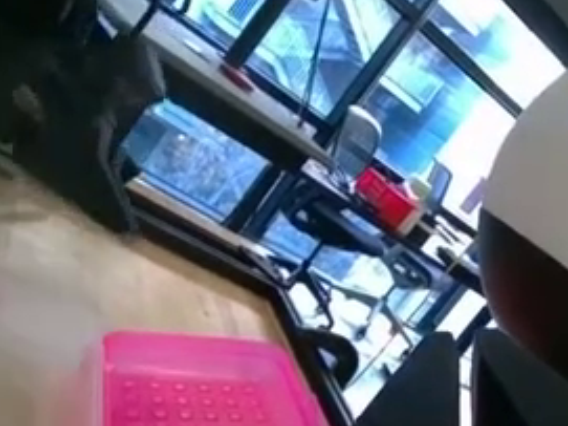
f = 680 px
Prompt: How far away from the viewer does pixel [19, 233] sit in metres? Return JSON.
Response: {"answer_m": 0.6}

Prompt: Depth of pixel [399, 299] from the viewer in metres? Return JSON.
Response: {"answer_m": 4.1}

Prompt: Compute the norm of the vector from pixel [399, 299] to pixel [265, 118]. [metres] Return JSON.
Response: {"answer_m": 3.0}

